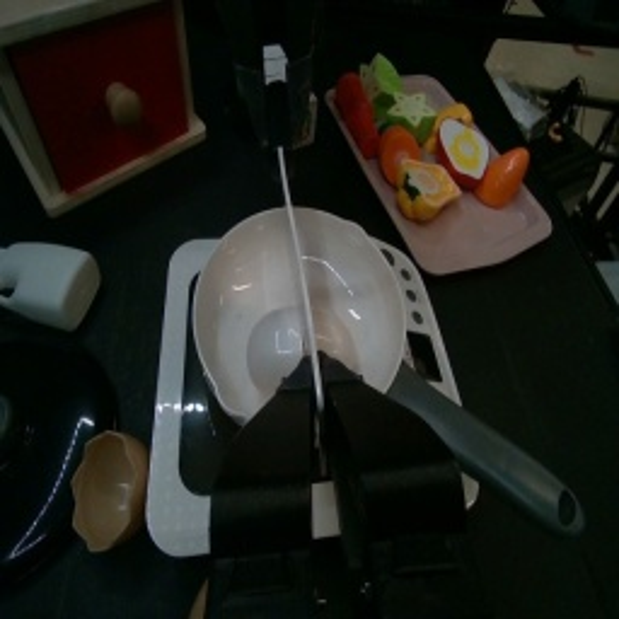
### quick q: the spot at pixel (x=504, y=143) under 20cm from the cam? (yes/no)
no

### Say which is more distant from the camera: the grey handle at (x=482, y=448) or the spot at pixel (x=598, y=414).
the spot at pixel (x=598, y=414)

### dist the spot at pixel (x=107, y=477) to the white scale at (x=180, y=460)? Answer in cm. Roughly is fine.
approximately 4cm

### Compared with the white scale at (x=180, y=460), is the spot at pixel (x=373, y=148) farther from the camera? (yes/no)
yes

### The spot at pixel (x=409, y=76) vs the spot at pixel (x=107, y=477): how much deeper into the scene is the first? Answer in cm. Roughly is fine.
approximately 28cm

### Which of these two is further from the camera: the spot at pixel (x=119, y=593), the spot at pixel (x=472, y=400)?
the spot at pixel (x=472, y=400)

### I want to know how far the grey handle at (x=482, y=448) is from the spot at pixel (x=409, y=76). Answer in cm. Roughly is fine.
approximately 40cm

